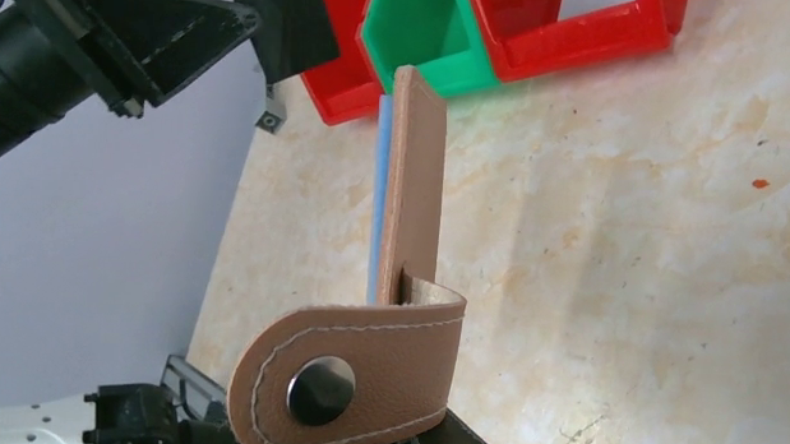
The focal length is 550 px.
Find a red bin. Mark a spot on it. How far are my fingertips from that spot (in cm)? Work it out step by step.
Where the fingertips would meet: at (385, 362), depth ≈ 14.9 cm
Red bin: at (536, 45), depth ≈ 35.1 cm
Ahead = object depth - fingertip depth = 35.1 - 14.9 = 20.2 cm
Right of the fingertips ≈ 9.1 cm
Down from the fingertips ≈ -17.4 cm
Total distance = √(ahead² + right² + down²) = √(20.2² + 9.1² + (-17.4)²) = 28.2 cm
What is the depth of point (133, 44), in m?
0.312
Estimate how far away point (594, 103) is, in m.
0.356
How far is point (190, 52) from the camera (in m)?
0.331
